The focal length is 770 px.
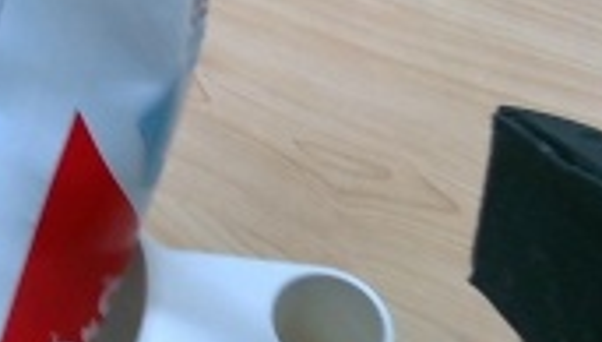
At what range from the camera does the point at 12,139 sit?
0.102m

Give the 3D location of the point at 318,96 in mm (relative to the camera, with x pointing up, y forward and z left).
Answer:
(30, 315, -6)

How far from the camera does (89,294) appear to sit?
0.123 metres

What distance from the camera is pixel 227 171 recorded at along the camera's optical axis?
0.928 feet

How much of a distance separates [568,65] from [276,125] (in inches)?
5.26

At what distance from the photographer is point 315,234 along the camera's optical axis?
0.273m

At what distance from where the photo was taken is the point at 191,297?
13.8 cm

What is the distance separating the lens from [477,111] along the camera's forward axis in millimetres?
326

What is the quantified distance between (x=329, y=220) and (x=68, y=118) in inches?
7.25

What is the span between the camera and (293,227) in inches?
10.75

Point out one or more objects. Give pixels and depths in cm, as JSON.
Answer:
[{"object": "white cup", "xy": [262, 340], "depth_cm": 13.6}, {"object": "toothpaste tube", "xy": [75, 114], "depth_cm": 10.1}]

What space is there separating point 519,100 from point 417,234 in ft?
0.285

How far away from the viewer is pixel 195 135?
0.291 metres

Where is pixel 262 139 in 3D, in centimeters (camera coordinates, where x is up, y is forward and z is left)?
(1.2, 29.5, 1.5)

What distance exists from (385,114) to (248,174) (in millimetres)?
65
